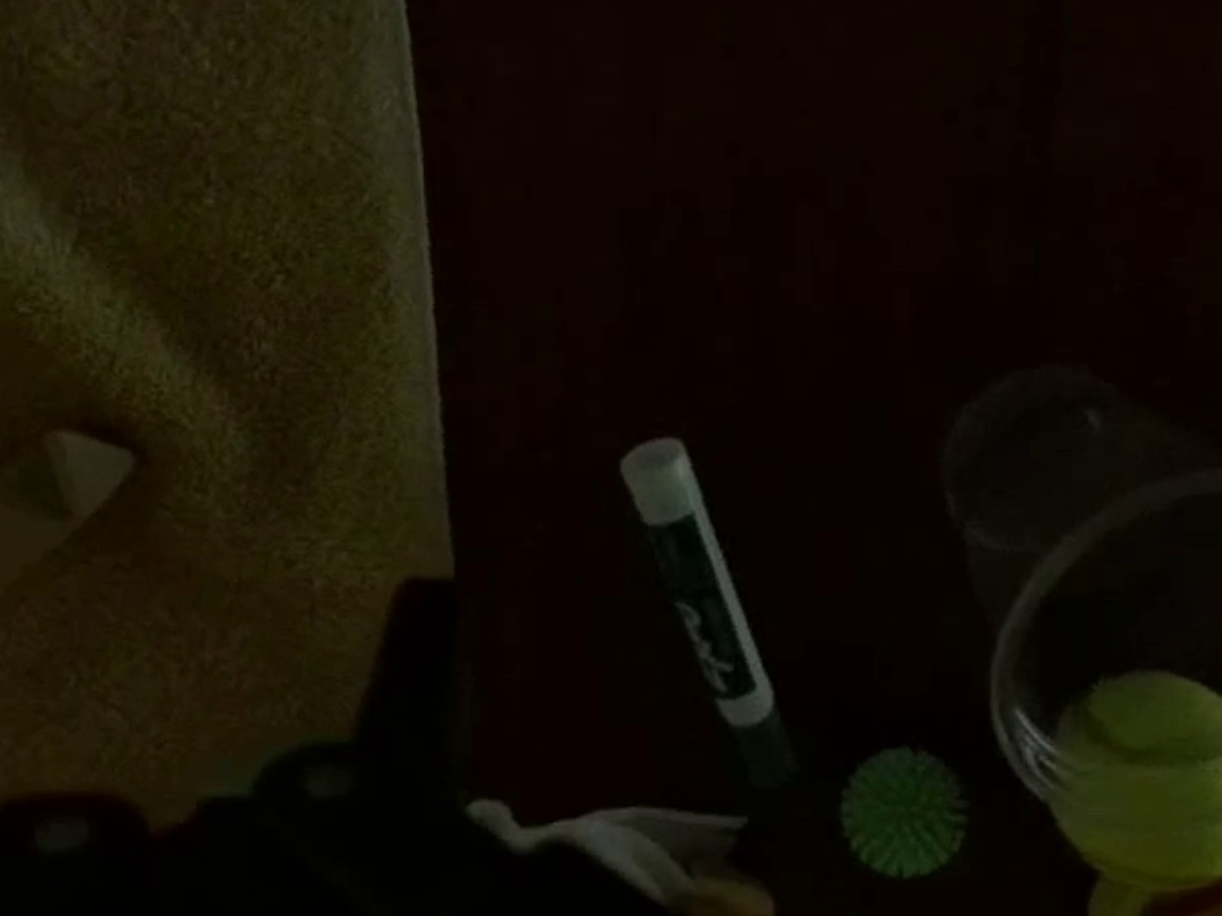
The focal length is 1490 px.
If x runs from the photo's left edge rightward, is the yellow-green ball at column 1166, row 795's x minus the small green spiky ball at column 906, row 809's x positive?

yes

Would the claim 'the small green spiky ball at column 906, row 809 sits to the left of the yellow-green ball at column 1166, row 795 from the camera's view' be accurate?

yes

